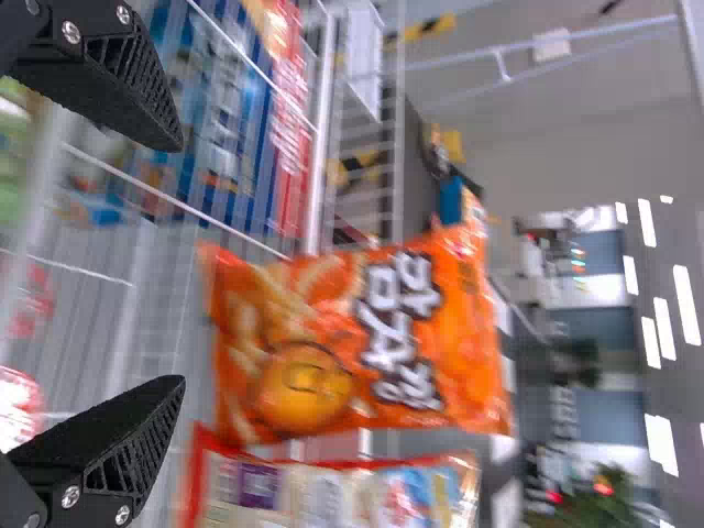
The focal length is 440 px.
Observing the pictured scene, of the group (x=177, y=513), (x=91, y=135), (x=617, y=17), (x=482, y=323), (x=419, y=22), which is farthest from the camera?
(x=419, y=22)

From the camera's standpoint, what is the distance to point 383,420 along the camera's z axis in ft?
1.034

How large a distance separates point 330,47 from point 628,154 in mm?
1571

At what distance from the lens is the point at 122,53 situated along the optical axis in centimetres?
11.1

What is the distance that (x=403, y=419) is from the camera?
316 millimetres

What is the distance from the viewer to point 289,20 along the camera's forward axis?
0.483 metres

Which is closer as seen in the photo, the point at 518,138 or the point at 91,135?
the point at 91,135

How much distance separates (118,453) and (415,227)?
122.2 cm

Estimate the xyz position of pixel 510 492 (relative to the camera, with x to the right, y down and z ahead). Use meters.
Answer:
(2.144, 3.226, 5.989)

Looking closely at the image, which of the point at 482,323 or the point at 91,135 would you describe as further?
the point at 91,135

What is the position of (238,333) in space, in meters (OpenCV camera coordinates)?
(-0.082, 0.050, 0.301)

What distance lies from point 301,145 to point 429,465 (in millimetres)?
339

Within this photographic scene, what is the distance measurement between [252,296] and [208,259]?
5.2 centimetres

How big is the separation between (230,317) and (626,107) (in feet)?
5.437

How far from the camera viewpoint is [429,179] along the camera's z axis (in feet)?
4.817

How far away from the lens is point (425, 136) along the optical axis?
145.3 centimetres

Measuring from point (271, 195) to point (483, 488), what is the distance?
5242 mm

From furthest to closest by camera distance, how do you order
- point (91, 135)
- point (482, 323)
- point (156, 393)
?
1. point (91, 135)
2. point (482, 323)
3. point (156, 393)

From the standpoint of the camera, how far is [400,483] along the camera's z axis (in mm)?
291

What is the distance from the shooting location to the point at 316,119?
1.624 ft

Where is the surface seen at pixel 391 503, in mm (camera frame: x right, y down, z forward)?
(22, 158, 280)

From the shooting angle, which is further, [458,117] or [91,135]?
[458,117]

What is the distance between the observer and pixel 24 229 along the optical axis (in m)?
0.216
